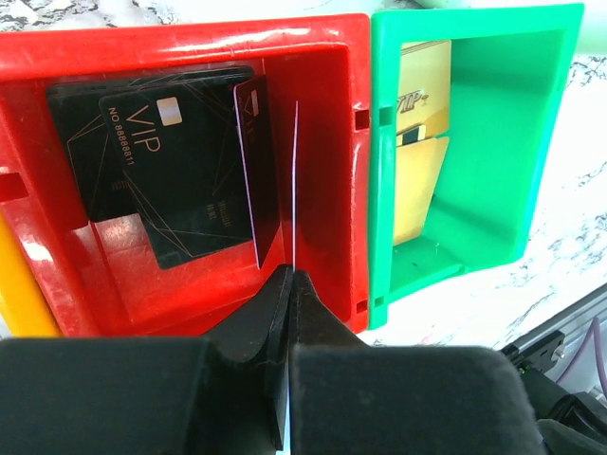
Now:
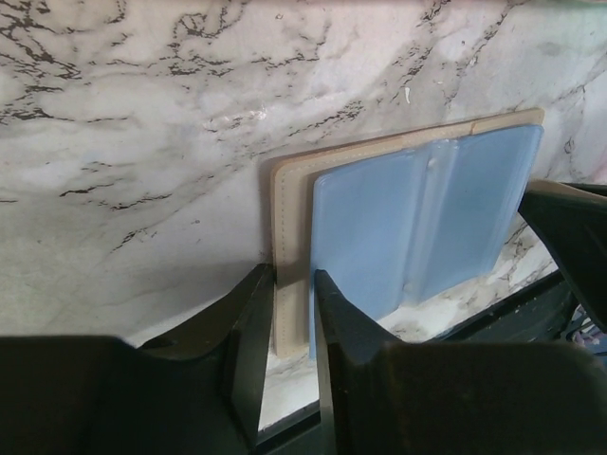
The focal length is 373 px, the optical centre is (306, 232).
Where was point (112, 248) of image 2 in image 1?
out of view
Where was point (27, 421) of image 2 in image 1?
on the gripper
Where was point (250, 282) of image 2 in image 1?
on the gripper
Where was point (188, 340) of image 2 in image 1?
on the gripper
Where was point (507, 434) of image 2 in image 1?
on the gripper
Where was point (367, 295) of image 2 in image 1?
out of view
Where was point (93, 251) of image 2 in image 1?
out of view
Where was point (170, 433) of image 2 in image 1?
on the gripper
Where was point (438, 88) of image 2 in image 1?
hidden
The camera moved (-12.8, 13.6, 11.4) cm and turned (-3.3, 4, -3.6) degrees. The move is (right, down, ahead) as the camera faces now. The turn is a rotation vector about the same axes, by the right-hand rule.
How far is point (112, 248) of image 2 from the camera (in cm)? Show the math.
Match in image 1: out of view, so can't triangulate
Depth by eye ≈ 11.7 cm
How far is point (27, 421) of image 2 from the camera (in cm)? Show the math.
Match in image 1: it moves with the camera, so can't triangulate
Depth by eye ≈ 3.0 cm
